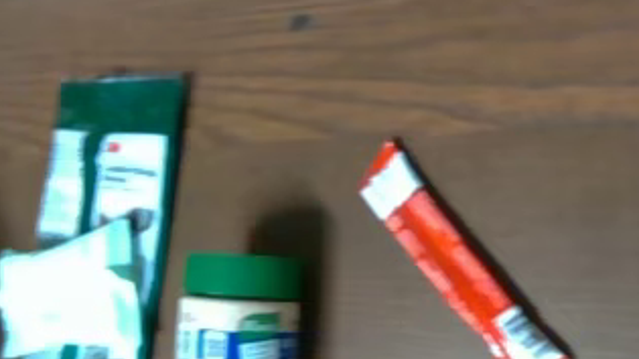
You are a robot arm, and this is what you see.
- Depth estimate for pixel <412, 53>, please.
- 38.1 cm
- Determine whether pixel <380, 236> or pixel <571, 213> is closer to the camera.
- pixel <571, 213>
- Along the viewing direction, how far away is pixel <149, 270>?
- 46.1 cm
